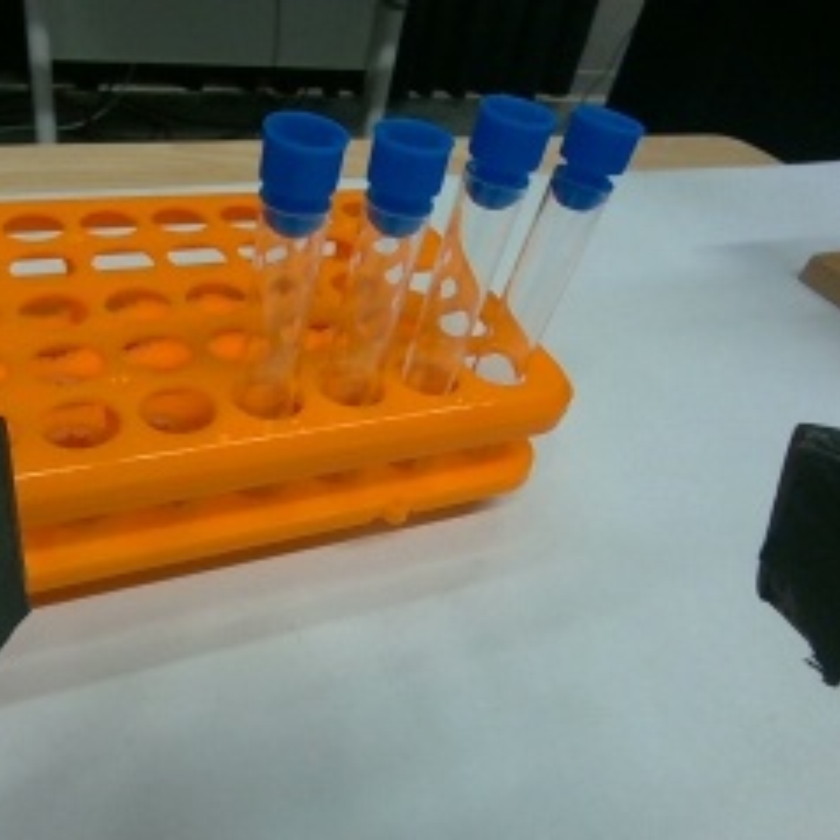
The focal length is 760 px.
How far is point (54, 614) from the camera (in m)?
0.187
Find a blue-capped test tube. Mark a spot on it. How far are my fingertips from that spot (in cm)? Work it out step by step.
Where the fingertips would meet: pixel (388, 465), depth ≈ 11.2 cm
Blue-capped test tube: pixel (407, 152), depth ≈ 14.4 cm
Ahead = object depth - fingertip depth = 14.4 - 11.2 = 3.2 cm
Right of the fingertips ≈ 0.7 cm
Down from the fingertips ≈ -5.8 cm
Straight-line distance = √(ahead² + right² + down²) = √(3.2² + 0.7² + (-5.8)²) = 6.7 cm
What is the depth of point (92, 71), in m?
1.933
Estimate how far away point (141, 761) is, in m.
0.164
